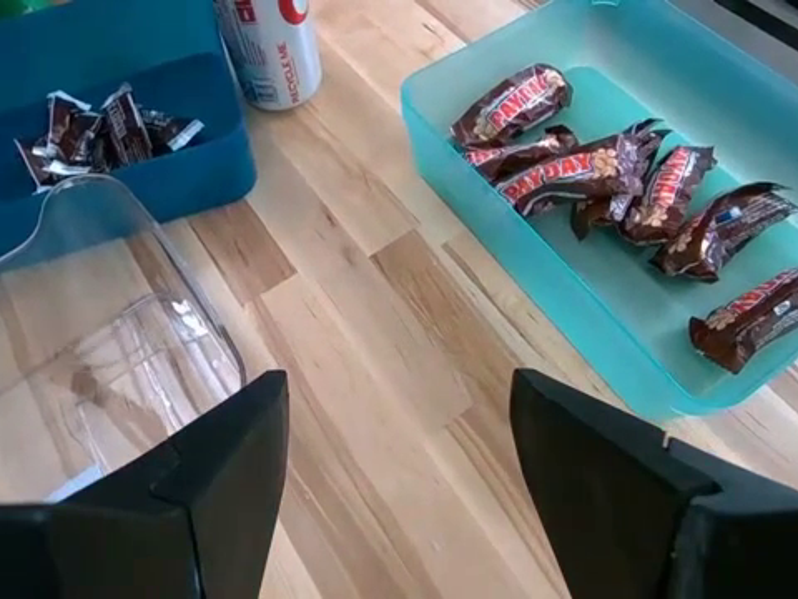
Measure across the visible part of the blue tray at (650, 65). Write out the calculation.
Physical span ~ 19.9 cm
Edge pixels: (526, 290), (773, 71)
Span in the image = sqrt((773 - 526)**2 + (290 - 71)**2) = 330 px
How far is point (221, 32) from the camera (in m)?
0.371
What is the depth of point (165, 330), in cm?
35.2
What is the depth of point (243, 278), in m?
0.364
